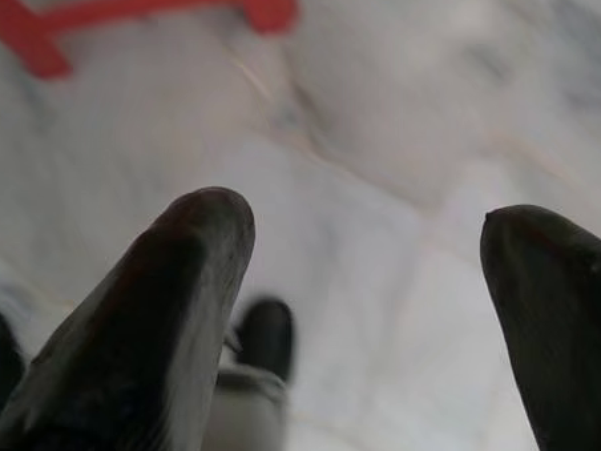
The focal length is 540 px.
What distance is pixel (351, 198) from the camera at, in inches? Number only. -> 25.5
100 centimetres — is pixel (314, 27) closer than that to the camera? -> yes
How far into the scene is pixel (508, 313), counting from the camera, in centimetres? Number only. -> 9.1
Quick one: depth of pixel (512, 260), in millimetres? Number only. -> 88
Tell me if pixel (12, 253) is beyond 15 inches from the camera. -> yes
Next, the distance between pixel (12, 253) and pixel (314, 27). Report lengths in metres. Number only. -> 0.456
